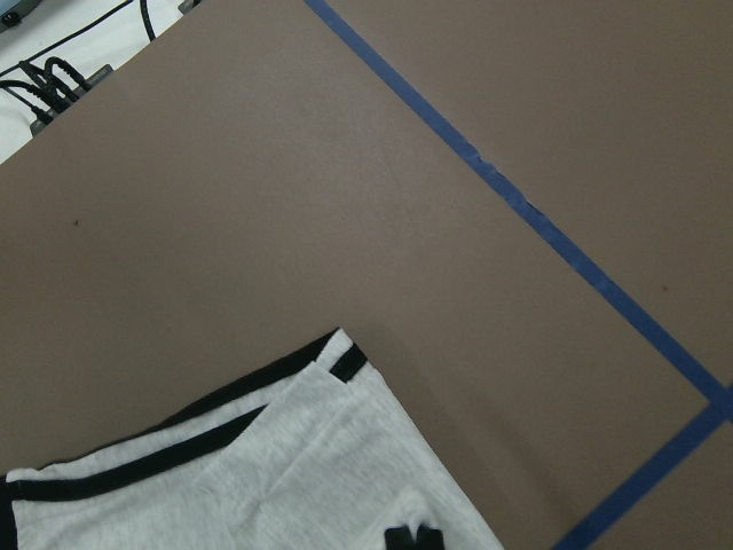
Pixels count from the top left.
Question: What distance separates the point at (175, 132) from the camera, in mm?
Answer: about 350 millimetres

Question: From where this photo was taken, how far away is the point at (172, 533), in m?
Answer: about 0.278 metres

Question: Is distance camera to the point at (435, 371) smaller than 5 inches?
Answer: no

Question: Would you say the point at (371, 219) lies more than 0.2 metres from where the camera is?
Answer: yes

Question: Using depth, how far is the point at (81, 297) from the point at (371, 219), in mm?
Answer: about 185 millimetres

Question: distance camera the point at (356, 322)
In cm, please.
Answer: about 29.5 centimetres

